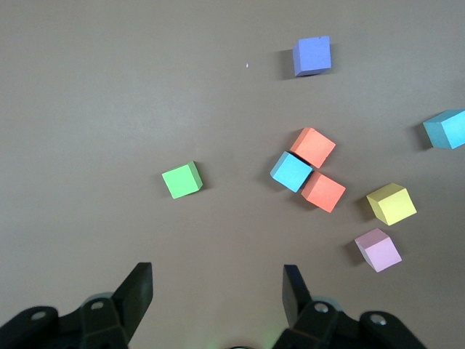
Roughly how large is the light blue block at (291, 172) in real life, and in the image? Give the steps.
Physical span ≈ 6.8 cm
Edge pixels: (276, 162), (304, 180)
Apparent span = √((304 − 276)² + (180 − 162)²) = 33 px
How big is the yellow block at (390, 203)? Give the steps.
Physical span ≈ 7.6 cm
Edge pixels: (374, 211), (408, 195)
Apparent span = √((408 − 374)² + (211 − 195)²) = 38 px
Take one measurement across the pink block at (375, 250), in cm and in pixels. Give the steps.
Physical span ≈ 6.8 cm
Edge pixels: (364, 257), (392, 242)
Apparent span = √((392 − 364)² + (257 − 242)²) = 32 px
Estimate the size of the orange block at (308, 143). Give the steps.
Physical span ≈ 7.0 cm
Edge pixels: (298, 137), (327, 156)
Apparent span = √((327 − 298)² + (156 − 137)²) = 35 px
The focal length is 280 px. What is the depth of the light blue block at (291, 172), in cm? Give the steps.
Distance = focal length × physical span / apparent span = 280 × 6.8 / 33 = 57.7 cm
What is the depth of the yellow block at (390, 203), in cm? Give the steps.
Distance = focal length × physical span / apparent span = 280 × 7.6 / 38 = 56.0 cm
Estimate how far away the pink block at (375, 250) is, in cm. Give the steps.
Distance = focal length × physical span / apparent span = 280 × 6.8 / 32 = 59.5 cm
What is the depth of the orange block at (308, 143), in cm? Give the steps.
Distance = focal length × physical span / apparent span = 280 × 7.0 / 35 = 56.0 cm
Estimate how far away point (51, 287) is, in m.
0.712
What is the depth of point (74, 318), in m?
0.107
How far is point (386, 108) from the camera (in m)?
0.616
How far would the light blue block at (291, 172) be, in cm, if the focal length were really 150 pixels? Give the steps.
Distance = focal length × physical span / apparent span = 150 × 6.8 / 33 = 30.9 cm
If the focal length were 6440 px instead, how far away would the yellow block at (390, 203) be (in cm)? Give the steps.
Distance = focal length × physical span / apparent span = 6440 × 7.6 / 38 = 1288.0 cm
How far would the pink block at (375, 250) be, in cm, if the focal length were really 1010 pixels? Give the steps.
Distance = focal length × physical span / apparent span = 1010 × 6.8 / 32 = 214.6 cm
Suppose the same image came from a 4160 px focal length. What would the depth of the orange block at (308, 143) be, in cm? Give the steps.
Distance = focal length × physical span / apparent span = 4160 × 7.0 / 35 = 832.0 cm
